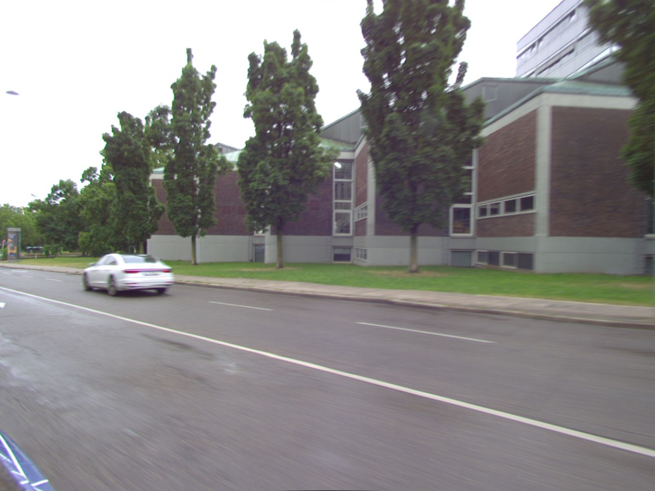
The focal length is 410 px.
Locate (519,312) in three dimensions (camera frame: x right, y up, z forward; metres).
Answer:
(4.66, -1.59, 9.88)

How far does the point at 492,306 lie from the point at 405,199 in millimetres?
8818

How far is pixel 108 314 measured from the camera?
10.3m

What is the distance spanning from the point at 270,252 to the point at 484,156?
1713 cm

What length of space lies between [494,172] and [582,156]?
512 cm

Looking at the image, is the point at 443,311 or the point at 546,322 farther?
the point at 443,311

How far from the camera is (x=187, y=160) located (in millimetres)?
31478

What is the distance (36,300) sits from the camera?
43.6ft

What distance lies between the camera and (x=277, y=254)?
3270 cm

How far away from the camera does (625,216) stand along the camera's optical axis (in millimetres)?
19691

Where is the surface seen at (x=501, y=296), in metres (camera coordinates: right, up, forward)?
(5.38, -1.53, 12.60)

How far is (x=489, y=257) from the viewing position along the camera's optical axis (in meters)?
26.7

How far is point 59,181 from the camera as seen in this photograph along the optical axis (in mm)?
68884

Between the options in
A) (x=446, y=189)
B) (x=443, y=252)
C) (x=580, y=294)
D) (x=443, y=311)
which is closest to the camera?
(x=443, y=311)

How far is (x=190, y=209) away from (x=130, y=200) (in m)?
10.2

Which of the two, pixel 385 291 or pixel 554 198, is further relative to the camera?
pixel 554 198

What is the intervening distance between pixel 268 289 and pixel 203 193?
1804 centimetres

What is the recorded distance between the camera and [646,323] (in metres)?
8.34

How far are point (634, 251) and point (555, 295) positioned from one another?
1115cm

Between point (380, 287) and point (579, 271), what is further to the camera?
point (579, 271)

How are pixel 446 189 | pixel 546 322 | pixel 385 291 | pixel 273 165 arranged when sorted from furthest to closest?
pixel 273 165, pixel 446 189, pixel 385 291, pixel 546 322

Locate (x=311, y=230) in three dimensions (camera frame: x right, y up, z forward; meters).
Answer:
(-1.26, 1.14, 32.88)

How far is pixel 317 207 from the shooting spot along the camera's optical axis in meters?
32.9
